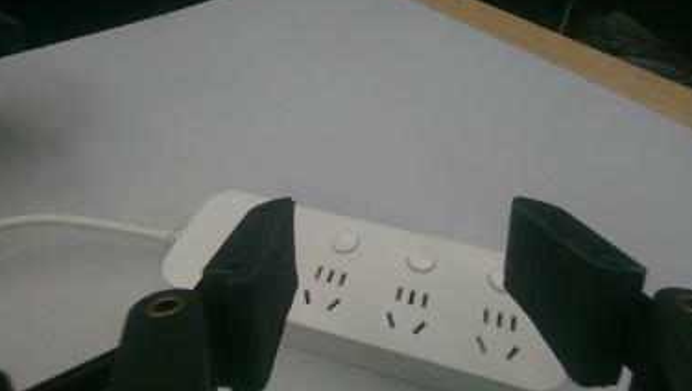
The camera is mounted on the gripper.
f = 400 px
Operator: i need the depth for the strip at [373, 303]
(a) 3.0 centimetres
(b) 5.5 centimetres
(c) 19.2 centimetres
(d) 10.3 centimetres
Robot: (c) 19.2 centimetres
Operator: How far is point [495, 47] from where the picture was taken?
(a) 12.2 centimetres
(b) 22.5 centimetres
(c) 41.6 centimetres
(d) 77.0 centimetres
Robot: (c) 41.6 centimetres
Operator: Depth to point [560, 371], please.
(a) 9.1 centimetres
(b) 31.7 centimetres
(c) 16.9 centimetres
Robot: (c) 16.9 centimetres
Operator: Work out whether point [652, 43] or point [504, 65] is the more distant one.
(a) point [652, 43]
(b) point [504, 65]
Robot: (a) point [652, 43]
Operator: i need the depth for point [181, 312]
(a) 13.0 centimetres
(b) 18.6 centimetres
(c) 9.1 centimetres
(d) 6.4 centimetres
Robot: (d) 6.4 centimetres
